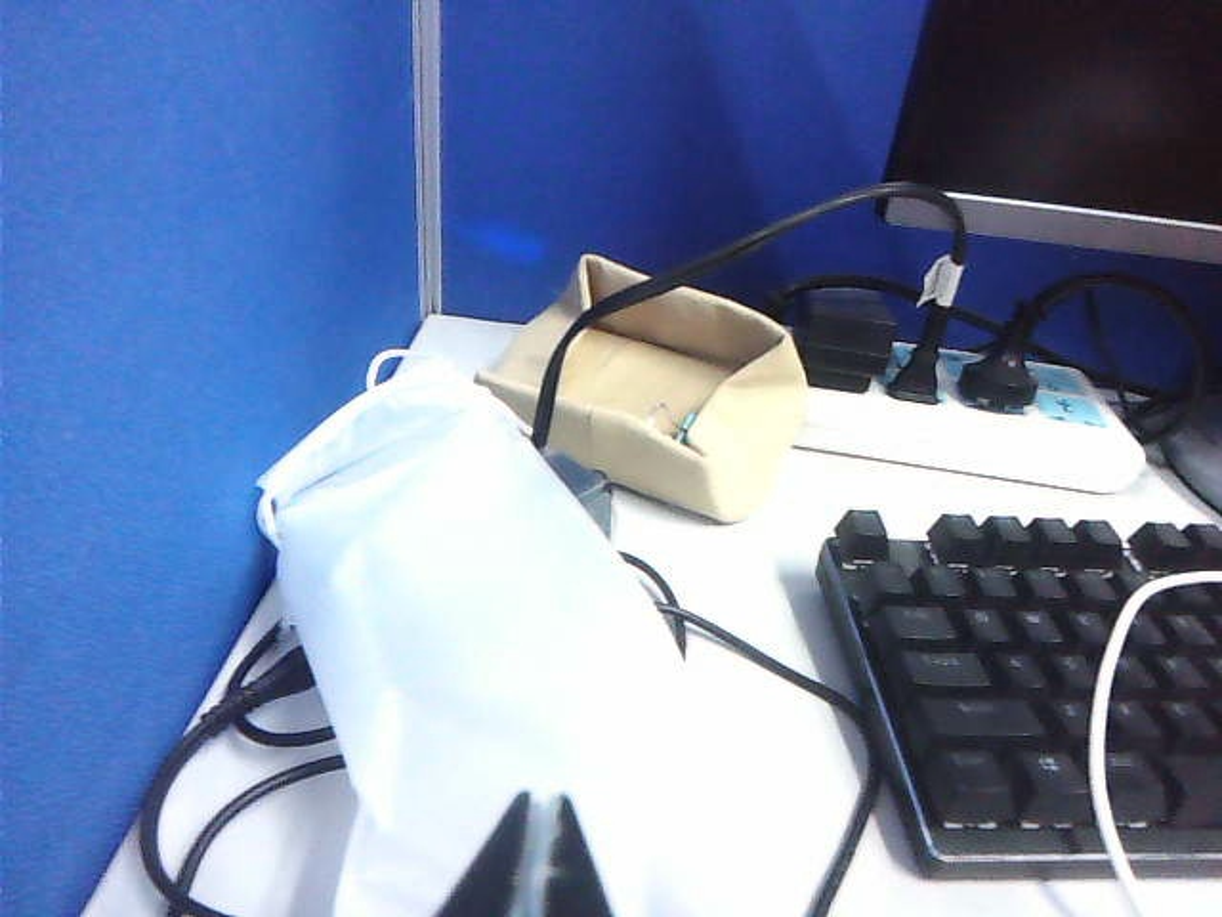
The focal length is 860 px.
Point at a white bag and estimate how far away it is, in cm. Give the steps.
Pixel: (493, 660)
Edges: (316, 674), (654, 610)
Apparent size = √((654 - 316)² + (674 - 610)²) = 344 px
True size ≈ 9.6 cm
Depth = focal length · true size / apparent size = 860 · 9.6 / 344 = 24.0 cm
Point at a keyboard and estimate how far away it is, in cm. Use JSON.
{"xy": [974, 629], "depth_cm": 29.6}
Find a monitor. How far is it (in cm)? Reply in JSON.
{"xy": [1062, 115], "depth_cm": 35.5}
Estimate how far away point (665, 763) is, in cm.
22.4
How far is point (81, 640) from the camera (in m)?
0.21
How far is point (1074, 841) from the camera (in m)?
0.25
